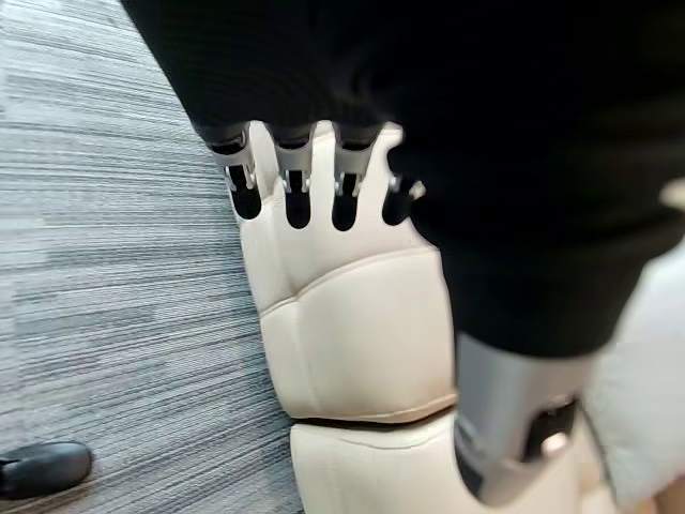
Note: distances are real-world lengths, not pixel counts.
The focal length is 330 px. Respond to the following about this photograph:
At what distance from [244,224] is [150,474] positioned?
47.6 centimetres

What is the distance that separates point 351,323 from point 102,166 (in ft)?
1.865

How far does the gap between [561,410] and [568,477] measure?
502mm

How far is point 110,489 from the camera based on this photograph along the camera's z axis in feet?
1.645

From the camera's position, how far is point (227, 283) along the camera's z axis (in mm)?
686

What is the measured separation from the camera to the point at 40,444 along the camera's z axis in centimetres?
47.0

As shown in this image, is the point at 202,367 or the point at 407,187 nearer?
the point at 407,187

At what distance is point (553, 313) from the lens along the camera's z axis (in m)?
0.062

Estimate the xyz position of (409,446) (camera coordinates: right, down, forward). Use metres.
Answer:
(0.071, 0.205, 0.406)

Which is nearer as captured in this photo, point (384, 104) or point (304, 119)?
point (384, 104)

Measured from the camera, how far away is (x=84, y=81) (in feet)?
2.153

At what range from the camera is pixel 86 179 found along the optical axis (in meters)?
0.608

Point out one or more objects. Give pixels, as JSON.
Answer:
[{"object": "dark shoe", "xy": [43, 467]}]

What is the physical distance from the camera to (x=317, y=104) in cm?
7.9

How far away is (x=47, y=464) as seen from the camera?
462mm

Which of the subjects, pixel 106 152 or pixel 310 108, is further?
pixel 106 152

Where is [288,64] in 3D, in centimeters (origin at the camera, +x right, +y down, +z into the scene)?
(-1.2, -4.2, 6.7)

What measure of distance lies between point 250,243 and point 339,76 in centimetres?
67.4
